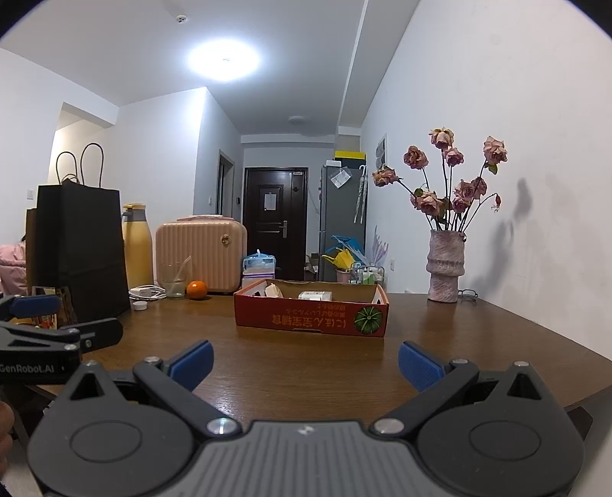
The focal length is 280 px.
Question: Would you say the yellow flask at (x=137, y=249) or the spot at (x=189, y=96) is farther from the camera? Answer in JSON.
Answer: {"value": "spot at (x=189, y=96)"}

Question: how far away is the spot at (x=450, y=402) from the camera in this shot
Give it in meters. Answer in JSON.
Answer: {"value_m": 0.068}

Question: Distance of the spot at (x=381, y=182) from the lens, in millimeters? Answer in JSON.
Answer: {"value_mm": 773}

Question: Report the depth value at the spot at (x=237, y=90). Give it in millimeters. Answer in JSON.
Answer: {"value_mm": 2883}

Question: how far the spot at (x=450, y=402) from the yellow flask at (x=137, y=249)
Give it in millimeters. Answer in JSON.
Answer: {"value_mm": 1030}

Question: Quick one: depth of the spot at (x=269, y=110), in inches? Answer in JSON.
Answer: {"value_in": 140.7}

